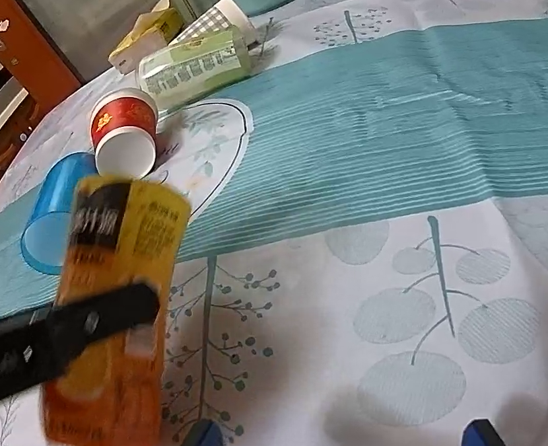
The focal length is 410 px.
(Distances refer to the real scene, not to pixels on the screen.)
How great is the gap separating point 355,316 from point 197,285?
101 millimetres

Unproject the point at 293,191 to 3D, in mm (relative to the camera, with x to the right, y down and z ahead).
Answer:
(12, -20, 249)

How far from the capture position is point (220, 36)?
361 mm

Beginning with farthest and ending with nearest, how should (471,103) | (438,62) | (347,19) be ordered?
(347,19) → (438,62) → (471,103)

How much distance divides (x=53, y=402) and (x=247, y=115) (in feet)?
0.864

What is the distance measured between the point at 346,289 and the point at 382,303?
20mm

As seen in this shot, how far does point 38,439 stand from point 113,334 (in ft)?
0.538

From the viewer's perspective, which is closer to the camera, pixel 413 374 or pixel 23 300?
pixel 413 374

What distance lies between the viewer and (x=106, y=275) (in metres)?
0.162

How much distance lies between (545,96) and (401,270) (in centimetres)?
16.8

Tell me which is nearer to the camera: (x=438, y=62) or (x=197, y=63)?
(x=438, y=62)

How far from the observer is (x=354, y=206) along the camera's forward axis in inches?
8.65

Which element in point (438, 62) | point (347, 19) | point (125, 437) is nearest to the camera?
point (125, 437)

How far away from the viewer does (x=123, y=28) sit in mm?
739

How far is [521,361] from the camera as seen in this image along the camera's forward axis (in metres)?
0.130

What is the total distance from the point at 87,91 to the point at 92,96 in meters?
0.084

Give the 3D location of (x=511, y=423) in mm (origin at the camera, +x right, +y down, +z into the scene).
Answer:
(87, 72, 117)

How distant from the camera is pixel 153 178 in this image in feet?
1.105

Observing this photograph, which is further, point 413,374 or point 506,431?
point 413,374

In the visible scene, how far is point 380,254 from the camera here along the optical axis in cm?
19.2

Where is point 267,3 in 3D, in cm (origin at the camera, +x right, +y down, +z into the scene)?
(-2.3, -32.1, 52.6)

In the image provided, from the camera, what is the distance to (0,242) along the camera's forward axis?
1.559ft

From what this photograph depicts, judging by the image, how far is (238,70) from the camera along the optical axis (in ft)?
1.234
